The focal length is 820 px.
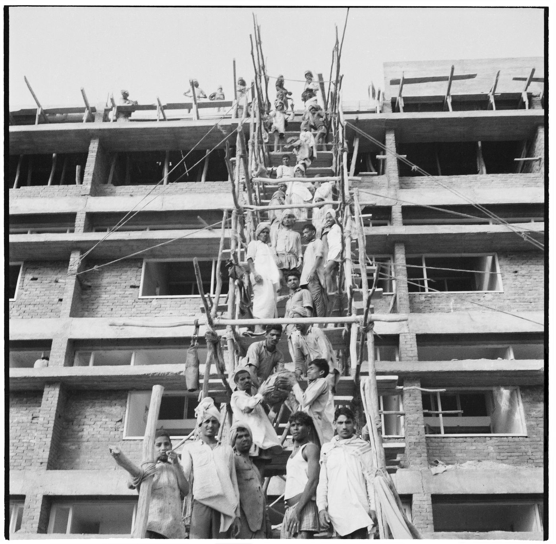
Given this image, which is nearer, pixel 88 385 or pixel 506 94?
pixel 88 385

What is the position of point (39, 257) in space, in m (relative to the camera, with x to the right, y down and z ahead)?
(-5.02, -0.31, 17.36)

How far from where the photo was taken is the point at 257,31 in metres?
19.8

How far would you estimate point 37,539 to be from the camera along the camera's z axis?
1123 centimetres

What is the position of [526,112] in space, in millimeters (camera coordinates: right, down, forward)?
(5503, -3547, 18297)

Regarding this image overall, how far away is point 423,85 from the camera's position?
20.0 m

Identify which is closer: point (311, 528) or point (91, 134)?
point (311, 528)

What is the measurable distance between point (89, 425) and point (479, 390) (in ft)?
23.6

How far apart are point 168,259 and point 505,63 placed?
31.2ft

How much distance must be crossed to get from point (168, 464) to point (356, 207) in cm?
644

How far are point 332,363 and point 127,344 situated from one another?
20.4 ft

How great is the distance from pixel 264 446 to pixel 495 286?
29.0ft

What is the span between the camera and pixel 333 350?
39.8 feet

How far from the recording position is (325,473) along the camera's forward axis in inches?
326

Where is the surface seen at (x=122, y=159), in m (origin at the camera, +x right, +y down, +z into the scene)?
(-3.73, -2.69, 19.78)

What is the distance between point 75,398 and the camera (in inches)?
605

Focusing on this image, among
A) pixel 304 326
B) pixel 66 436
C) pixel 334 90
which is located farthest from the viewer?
pixel 334 90

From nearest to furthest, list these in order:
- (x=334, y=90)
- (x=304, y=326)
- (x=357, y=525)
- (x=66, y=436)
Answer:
(x=357, y=525) → (x=304, y=326) → (x=66, y=436) → (x=334, y=90)

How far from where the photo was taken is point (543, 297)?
16.2 metres

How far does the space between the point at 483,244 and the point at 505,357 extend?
8.34 feet

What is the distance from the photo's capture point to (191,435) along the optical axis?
10.4 m

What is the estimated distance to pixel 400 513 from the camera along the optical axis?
7836mm

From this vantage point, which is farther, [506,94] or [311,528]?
[506,94]
